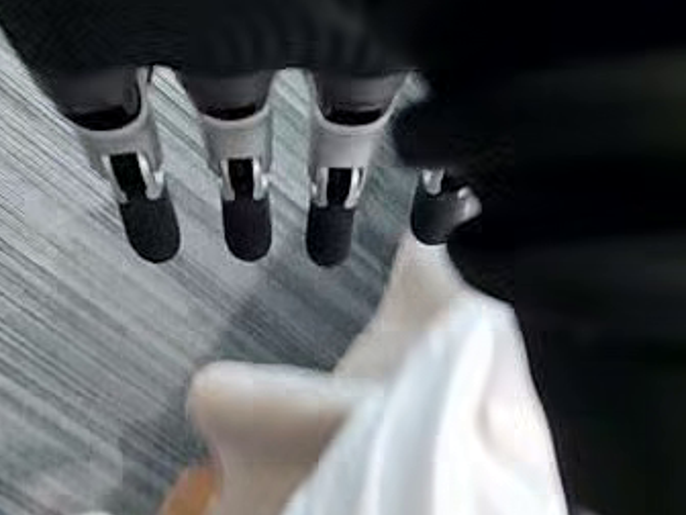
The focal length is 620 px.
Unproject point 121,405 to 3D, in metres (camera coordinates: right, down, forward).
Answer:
(-0.206, 0.137, 0.544)

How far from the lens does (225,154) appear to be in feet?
0.525

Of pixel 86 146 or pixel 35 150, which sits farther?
pixel 35 150

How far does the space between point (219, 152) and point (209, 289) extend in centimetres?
46.5

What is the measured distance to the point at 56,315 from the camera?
1.771 ft

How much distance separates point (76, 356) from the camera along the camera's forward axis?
0.538 m

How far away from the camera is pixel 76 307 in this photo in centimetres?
55.0

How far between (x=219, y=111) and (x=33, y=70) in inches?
2.12

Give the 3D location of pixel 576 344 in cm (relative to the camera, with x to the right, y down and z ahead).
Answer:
(2.5, 1.0, 7.1)

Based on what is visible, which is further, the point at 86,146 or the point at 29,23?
the point at 86,146

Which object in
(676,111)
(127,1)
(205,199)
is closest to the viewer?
(676,111)

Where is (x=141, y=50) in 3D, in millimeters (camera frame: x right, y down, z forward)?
(-28, -29, 87)

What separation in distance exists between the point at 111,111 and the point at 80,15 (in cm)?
3.8

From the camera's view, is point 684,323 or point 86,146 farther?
point 86,146

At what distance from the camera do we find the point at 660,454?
0.071 meters

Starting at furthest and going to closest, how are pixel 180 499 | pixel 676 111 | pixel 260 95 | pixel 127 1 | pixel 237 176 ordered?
pixel 180 499 > pixel 237 176 > pixel 260 95 > pixel 127 1 > pixel 676 111

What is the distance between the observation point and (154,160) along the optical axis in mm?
141

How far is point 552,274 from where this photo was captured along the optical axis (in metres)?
0.068

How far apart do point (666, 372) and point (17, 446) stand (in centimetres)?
55.5

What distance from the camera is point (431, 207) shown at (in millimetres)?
202

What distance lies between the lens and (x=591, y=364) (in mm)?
71

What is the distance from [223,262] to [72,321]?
0.523 ft
